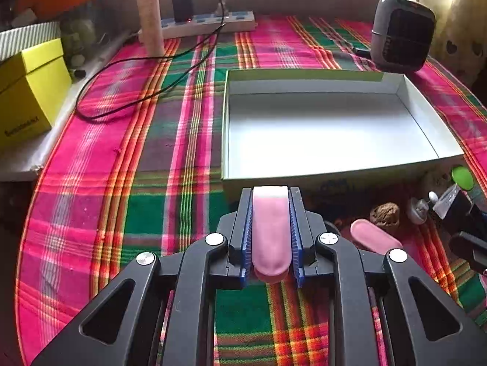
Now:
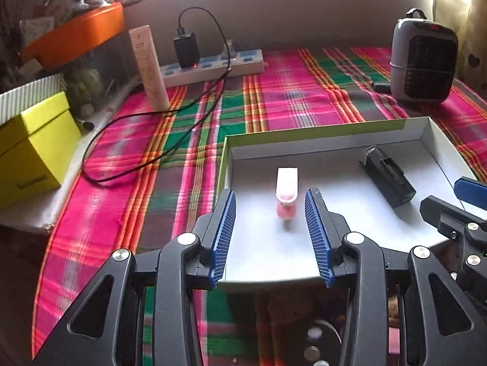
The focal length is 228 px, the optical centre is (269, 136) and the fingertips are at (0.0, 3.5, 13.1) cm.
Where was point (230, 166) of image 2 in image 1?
[228, 98]
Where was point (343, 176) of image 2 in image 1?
[328, 113]
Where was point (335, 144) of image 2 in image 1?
[321, 87]
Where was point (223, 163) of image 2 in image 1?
[225, 94]
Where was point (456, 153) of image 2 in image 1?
[429, 106]
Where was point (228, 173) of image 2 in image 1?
[228, 102]
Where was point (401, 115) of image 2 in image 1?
[379, 72]
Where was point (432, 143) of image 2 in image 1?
[407, 97]
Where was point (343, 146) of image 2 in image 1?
[328, 90]
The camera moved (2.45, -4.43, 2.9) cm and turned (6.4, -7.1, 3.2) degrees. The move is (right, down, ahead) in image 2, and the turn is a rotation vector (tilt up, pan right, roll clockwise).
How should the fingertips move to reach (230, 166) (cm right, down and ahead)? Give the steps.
In image 1: (228, 98)
Lens distortion: small
Without the rotation = (228, 98) rotated by (-6.4, 7.1, -3.2) degrees = (256, 126)
Shift in y = 126 - 166 = -40 px
Pixels from centre = 126 - 136 = -10 px
Depth = (focal length · move down - pixels from centre · move ahead) / shift = (228 · (-4.43) - (-10) · 2.9) / (-40) = (-1010.04 - (-29)) / (-40) = -981.04 / (-40) = 24.5 cm
Right of the camera = (x - centre x) · depth / focal length = (230 - 269) · 24.5 / 228 = -4.2 cm
Down from the camera = (y - centre y) · depth / focal length = (166 - 136) · 24.5 / 228 = 3.2 cm
Offset = (right, down, depth) - fingertips = (-4.2, 3.2, 24.5) - (0.0, 3.5, 13.1) = (-4.2, -0.3, 11.4) cm
Would closing now pinch that exact spot? no
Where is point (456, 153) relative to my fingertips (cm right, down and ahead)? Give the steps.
In image 1: (429, 106)
Lens distortion: too large to triangulate
Estimated depth ≈ 17.9 cm
Right of the camera ≈ 19.5 cm
Down from the camera ≈ 1.7 cm
Offset = (right, down, depth) - fingertips = (19.5, 1.7, 17.9) - (0.0, 3.5, 13.1) = (19.5, -1.8, 4.8) cm
Would closing now pinch that exact spot? no
